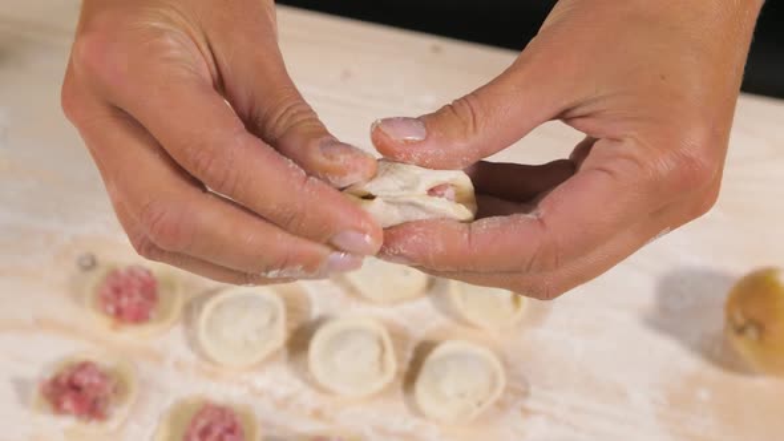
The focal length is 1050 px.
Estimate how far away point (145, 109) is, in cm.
32.5
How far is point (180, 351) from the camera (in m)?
0.46
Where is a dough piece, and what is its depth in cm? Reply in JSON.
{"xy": [415, 194], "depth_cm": 34.2}
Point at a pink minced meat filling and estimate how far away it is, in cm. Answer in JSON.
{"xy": [80, 391], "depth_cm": 44.0}
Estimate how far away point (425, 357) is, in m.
0.46
